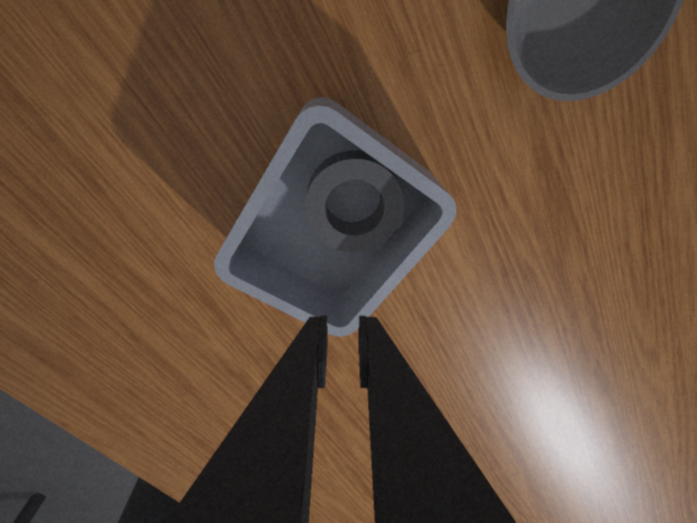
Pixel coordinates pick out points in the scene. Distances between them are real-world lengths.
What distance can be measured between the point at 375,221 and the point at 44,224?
196 millimetres

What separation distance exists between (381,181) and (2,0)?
188mm

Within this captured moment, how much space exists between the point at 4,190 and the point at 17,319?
0.10 m

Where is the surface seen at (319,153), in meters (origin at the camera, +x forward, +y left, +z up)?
(0.193, 0.016, 0.059)

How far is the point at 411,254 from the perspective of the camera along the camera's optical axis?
7.43 inches

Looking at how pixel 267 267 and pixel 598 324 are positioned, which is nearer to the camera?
pixel 267 267

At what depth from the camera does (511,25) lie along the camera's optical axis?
0.506ft

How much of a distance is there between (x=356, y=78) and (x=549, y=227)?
5.89 inches

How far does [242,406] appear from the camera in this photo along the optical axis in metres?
0.30

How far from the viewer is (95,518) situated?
152.5 cm

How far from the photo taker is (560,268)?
0.24 m

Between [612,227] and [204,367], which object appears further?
[204,367]

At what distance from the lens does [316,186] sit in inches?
7.21

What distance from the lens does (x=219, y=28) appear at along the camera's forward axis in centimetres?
16.6

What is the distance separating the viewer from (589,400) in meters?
0.31

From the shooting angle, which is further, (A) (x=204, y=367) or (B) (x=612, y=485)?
(B) (x=612, y=485)

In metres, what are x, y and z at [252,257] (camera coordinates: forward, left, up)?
(0.214, 0.058, 0.002)
